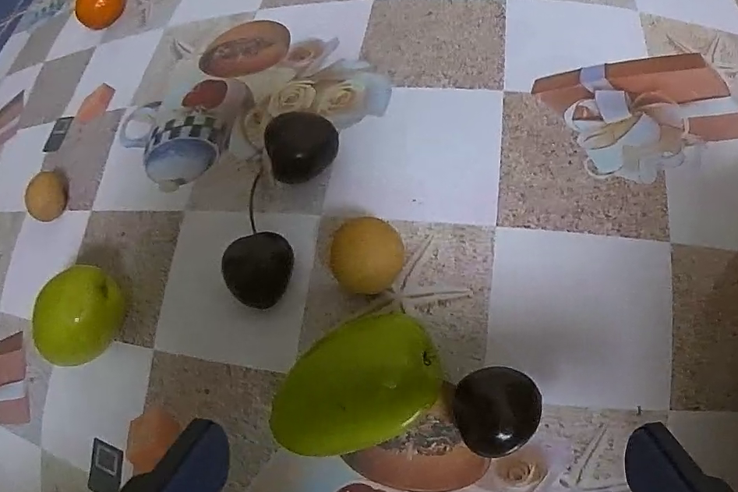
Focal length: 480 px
On screen, must the green apple move down or up to reach the dark plum?
Down.

From what you can see, is the dark plum too wide to fit between fingers opened to 0.06 meters?
No.

Along the camera's depth axis, is the green mango closer or farther than the small orange at 100,1?
Closer.

From the viewpoint of the camera, is the dark plum to the right or left of the small orange at 100,1?
Right.

compared to the green apple, is the small orange at 100,1 farther from or closer to the camera?
Farther.

For the small orange at 100,1, the stationary target, which direction must the green mango be moved horizontally in the image?
Left.

Imagine someone sliding the green apple over to the dark plum. Right or left, in the image?
Right.

